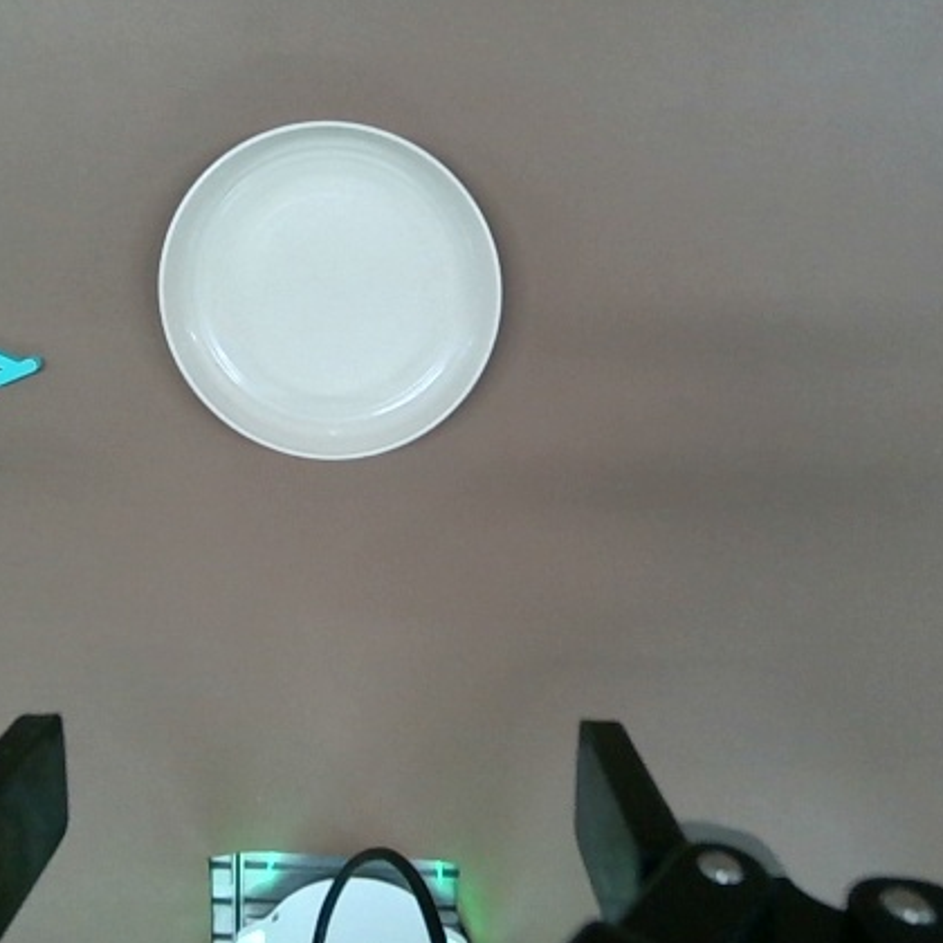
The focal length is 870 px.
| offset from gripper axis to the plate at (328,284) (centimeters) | left 2.1; up 10.1 |
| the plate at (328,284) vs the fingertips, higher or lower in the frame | higher |
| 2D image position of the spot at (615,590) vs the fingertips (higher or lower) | higher |
